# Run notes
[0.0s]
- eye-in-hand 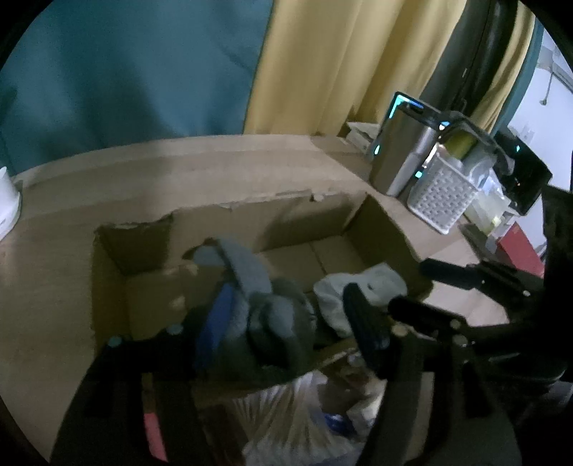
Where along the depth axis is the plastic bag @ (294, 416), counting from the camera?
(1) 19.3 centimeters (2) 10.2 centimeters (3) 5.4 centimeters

2

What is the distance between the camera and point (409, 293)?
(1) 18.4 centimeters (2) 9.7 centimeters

1

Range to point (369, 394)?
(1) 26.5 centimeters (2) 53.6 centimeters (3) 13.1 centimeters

3

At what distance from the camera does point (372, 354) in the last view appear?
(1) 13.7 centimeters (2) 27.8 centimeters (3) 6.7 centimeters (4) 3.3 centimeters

3

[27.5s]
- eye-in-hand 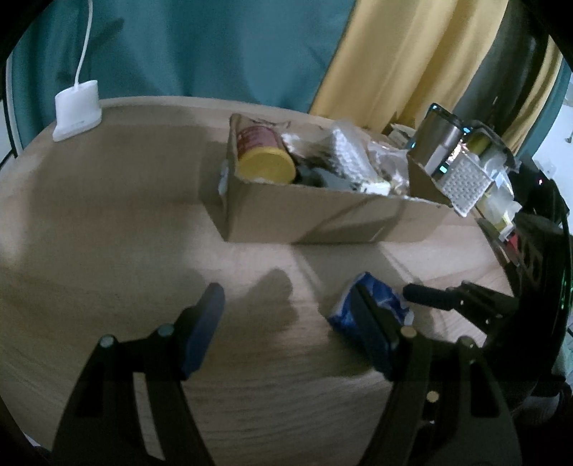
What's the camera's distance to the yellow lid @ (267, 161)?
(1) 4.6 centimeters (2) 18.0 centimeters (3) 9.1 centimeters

2

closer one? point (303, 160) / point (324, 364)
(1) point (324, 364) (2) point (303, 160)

1

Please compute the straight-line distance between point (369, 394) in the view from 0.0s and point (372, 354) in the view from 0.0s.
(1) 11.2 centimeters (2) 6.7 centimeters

1

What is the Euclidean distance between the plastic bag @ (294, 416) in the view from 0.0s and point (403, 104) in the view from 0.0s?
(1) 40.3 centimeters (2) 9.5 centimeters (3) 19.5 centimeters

1

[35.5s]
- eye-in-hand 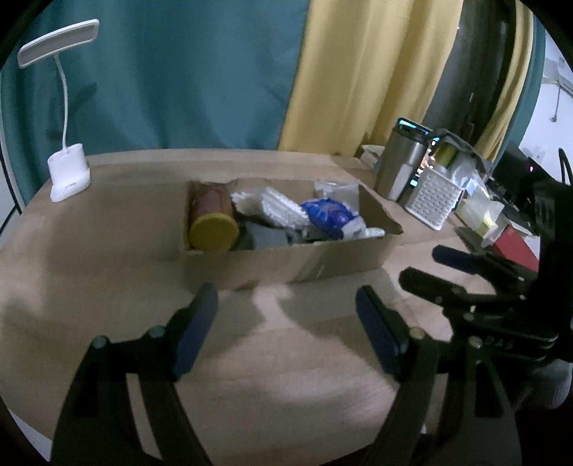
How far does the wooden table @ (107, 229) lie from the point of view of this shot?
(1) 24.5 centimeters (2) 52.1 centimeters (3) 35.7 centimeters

1

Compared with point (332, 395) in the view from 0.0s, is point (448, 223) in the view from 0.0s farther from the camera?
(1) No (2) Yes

2

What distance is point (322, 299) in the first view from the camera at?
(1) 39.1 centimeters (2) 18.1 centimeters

2

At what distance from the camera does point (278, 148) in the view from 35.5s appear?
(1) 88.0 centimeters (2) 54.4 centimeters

2

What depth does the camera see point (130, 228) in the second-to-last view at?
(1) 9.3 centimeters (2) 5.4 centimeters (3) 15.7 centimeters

3

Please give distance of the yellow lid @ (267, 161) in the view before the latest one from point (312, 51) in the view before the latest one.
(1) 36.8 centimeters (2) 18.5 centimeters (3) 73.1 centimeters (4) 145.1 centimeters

1

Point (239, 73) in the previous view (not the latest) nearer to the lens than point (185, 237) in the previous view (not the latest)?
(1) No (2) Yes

1

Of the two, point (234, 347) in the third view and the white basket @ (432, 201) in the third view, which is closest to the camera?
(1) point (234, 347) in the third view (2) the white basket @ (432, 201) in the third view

1

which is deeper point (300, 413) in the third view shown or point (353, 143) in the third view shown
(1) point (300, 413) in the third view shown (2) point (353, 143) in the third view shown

2

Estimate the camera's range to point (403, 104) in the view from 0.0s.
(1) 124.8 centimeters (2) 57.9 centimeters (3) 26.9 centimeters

3

